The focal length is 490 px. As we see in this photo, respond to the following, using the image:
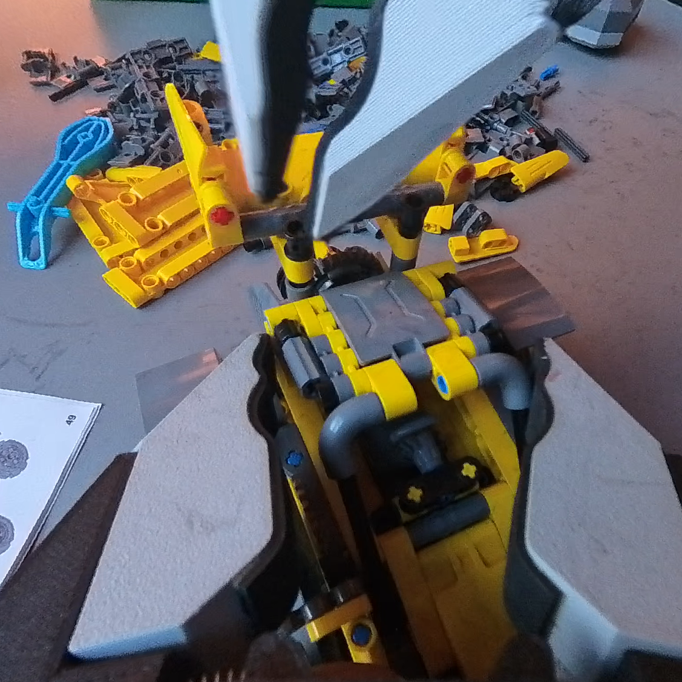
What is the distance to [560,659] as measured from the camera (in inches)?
2.43

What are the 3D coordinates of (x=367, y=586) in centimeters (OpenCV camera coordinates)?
(0.7, 6.2, 11.7)

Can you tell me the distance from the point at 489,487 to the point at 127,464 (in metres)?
0.091

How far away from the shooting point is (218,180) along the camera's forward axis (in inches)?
4.85

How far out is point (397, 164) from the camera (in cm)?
10.0

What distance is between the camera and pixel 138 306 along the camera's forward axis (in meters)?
0.239

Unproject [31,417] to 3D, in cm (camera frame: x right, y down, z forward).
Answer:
(-11.8, 3.2, 20.7)

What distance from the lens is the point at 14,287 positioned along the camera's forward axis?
247 mm

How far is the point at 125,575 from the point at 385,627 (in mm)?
72

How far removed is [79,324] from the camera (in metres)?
0.234

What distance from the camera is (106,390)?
8.42 inches

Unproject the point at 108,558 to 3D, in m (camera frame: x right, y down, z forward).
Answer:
(-0.033, 0.032, 0.073)

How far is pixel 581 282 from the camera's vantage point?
9.49 inches

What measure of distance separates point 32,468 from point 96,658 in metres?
0.158

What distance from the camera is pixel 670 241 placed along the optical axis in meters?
0.257
